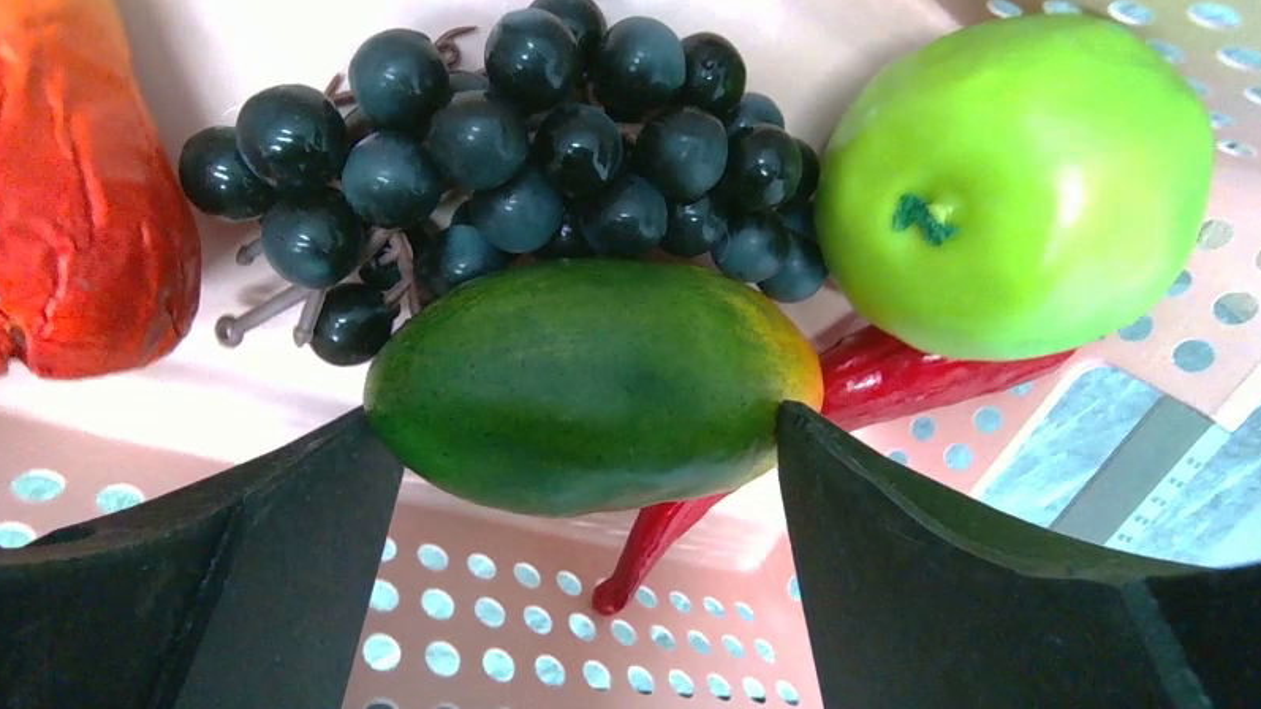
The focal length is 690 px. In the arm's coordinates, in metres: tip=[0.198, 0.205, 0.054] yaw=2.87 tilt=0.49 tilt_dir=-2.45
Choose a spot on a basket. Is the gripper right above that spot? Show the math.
Basket: at (486, 636)
Where the gripper would land: (587, 412)
Gap right in the image: about -0.028 m
Gap up in the image: about -0.064 m
Image right, in the arm's axes = (cos(yaw), sin(yaw)) = (cos(2.87), sin(2.87)) = (-0.963, 0.268)
Image up, in the arm's axes = (-sin(yaw), cos(yaw)) = (-0.268, -0.963)
Move = gap right * image right + gap up * image up = -0.028 * (-0.963, 0.268) + (-0.064) * (-0.268, -0.963) = (0.044, 0.054) m
Target = tip + move = (0.198, 0.205) + (0.044, 0.054) = (0.242, 0.259) m
Length of the move = sqrt(0.044^2 + 0.054^2) = 0.070 m
Lined up (within 0.02 m)? 0.070 >= 0.02, so no
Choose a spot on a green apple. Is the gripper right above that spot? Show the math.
Green apple: at (1018, 162)
Where the gripper would land: (587, 412)
Gap right in the image: about 0.080 m
Gap up in the image: about 0.053 m
Image right, in the arm's axes = (cos(yaw), sin(yaw)) = (cos(2.87), sin(2.87)) = (-0.963, 0.268)
Image up, in the arm's axes = (-sin(yaw), cos(yaw)) = (-0.268, -0.963)
Move = gap right * image right + gap up * image up = 0.080 * (-0.963, 0.268) + 0.053 * (-0.268, -0.963) = (-0.091, -0.030) m
Target = tip + move = (0.198, 0.205) + (-0.091, -0.030) = (0.107, 0.175) m
Length of the move = sqrt((-0.091)^2 + (-0.030)^2) = 0.096 m
Lined up (within 0.02 m)? 0.096 >= 0.02, so no
